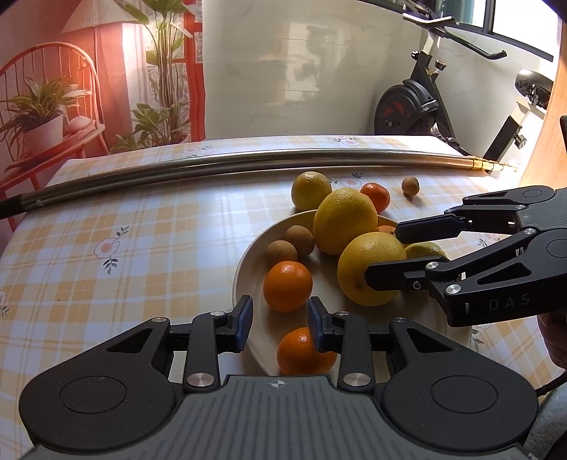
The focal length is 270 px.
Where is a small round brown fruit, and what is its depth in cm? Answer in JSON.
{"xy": [298, 235], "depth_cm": 23.1}
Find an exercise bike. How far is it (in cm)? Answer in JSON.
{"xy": [412, 107], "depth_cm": 106.3}
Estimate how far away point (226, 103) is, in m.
1.238
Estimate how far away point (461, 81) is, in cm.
95.9
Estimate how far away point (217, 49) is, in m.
1.031
